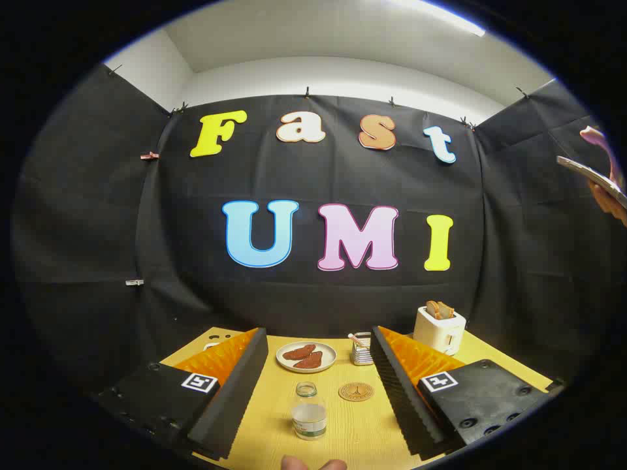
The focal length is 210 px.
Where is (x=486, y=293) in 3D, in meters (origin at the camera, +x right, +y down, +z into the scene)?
(0.948, 0.359, 0.847)

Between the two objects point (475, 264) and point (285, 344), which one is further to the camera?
point (475, 264)

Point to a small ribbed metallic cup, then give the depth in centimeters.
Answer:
(361, 350), 55.5 centimeters

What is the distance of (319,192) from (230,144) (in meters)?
0.513

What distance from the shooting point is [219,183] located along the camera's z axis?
858 millimetres

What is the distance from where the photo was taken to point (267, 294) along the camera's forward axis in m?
0.823

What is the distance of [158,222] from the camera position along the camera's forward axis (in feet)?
2.727

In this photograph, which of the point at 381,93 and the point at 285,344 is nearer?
the point at 285,344

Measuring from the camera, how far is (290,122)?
3.002ft

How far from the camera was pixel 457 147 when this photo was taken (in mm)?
964

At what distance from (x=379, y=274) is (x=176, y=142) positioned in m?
1.266

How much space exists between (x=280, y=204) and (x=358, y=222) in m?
0.331

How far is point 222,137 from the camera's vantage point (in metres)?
0.888

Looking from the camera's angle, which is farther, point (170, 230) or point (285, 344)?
point (170, 230)

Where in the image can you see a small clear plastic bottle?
[309,412]

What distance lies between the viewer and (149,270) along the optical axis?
798mm

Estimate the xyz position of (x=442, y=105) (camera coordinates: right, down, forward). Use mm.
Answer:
(878, -1066, 1021)

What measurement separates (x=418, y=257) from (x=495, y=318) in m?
0.647

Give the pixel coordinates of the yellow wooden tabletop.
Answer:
(357,431)

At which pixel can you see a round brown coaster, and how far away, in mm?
(355,391), 403 mm

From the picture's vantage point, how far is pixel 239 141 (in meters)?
0.886
